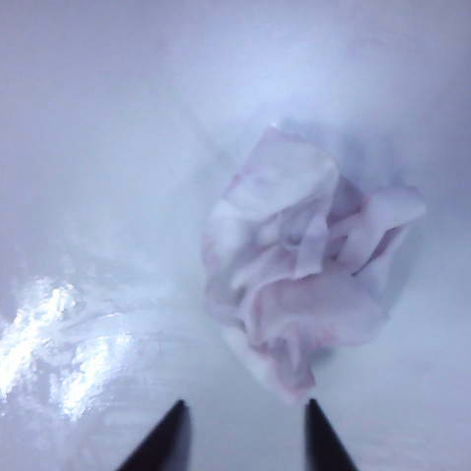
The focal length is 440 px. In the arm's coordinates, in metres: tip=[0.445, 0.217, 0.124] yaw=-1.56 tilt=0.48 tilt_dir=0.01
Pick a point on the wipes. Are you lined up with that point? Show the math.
Wipes: at (298, 284)
Where the gripper would land: (270, 308)
Error right in the image ≈ 0.011 m
Error up in the image ≈ 0.010 m
Image right, in the arm's axes = (cos(yaw), sin(yaw)) = (cos(-1.56), sin(-1.56)) = (0.011, -1.000)
Image up, in the arm's axes = (-sin(yaw), cos(yaw)) = (1.000, 0.011)
Move = error right * image right + error up * image up = 0.011 * (0.011, -1.000) + 0.010 * (1.000, 0.011) = (0.010, -0.011) m
Goal = tip + move = (0.445, 0.217) + (0.010, -0.011) = (0.455, 0.206) m
Length of the move = sqrt(0.010^2 + (-0.011)^2) = 0.015 m
Lined up (within 0.02 m)? 0.015 < 0.02, so yes
